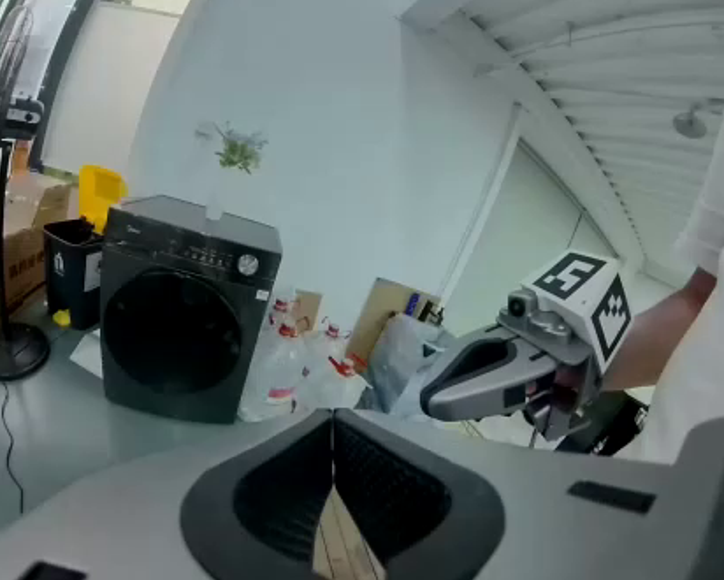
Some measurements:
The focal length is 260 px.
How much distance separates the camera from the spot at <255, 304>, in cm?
85.9 centimeters
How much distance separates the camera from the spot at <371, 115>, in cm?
140.0 centimeters
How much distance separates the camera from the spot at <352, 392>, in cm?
120.4 centimeters
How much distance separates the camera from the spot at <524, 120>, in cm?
178.8 centimeters
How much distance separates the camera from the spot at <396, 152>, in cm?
153.7 centimeters
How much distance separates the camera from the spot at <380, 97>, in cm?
137.3 centimeters
